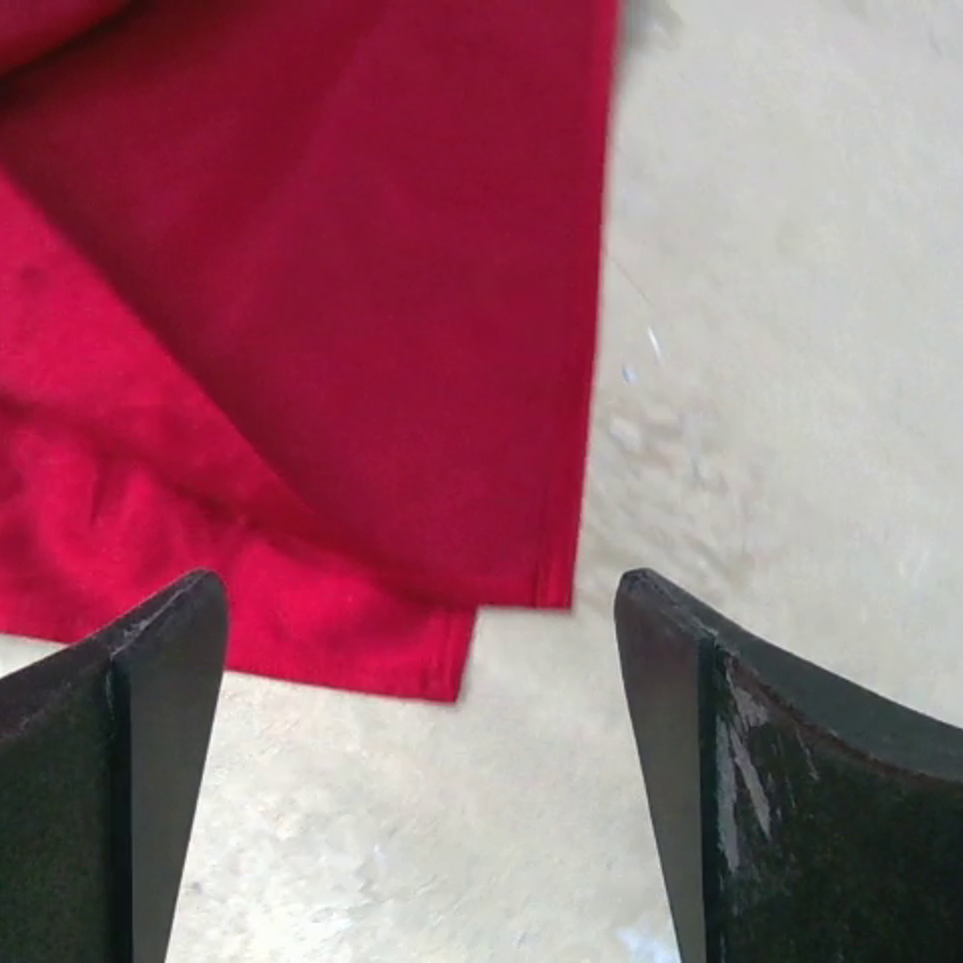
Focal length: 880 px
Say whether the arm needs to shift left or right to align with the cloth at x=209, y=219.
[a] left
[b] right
a

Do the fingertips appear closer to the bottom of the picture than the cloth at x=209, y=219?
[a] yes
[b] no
a

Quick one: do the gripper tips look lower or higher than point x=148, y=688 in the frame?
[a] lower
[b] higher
b

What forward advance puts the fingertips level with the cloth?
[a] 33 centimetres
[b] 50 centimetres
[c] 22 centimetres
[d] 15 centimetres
d

